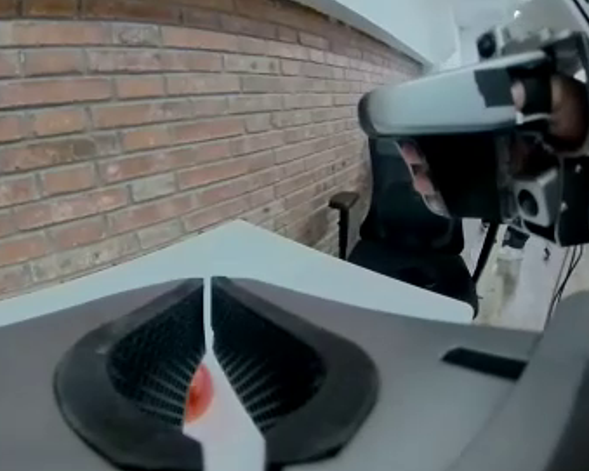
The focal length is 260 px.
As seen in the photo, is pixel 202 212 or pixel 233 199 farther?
pixel 233 199

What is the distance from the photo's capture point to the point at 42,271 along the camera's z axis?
36.2 centimetres

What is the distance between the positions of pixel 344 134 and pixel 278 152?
1.617 feet

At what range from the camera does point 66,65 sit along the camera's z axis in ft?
0.89

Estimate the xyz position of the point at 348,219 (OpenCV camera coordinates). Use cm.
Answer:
(21.5, -5.8, 109.7)

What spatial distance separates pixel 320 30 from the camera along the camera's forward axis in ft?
2.75

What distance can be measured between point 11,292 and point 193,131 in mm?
526

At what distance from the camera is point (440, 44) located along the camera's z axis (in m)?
2.33

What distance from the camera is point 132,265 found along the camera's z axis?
50.1 centimetres

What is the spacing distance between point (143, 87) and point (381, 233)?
1177 millimetres

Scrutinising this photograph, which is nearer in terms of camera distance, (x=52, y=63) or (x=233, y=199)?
(x=52, y=63)

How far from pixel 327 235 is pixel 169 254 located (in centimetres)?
82.4

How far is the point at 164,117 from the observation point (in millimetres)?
468

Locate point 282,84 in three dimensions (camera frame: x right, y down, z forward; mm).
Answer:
(-16, -467, 741)

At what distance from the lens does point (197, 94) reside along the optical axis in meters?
0.51

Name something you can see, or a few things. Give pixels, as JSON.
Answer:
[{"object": "apple", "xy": [195, 393]}]

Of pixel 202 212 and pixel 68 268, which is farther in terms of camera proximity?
pixel 202 212

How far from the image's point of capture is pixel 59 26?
0.753 ft
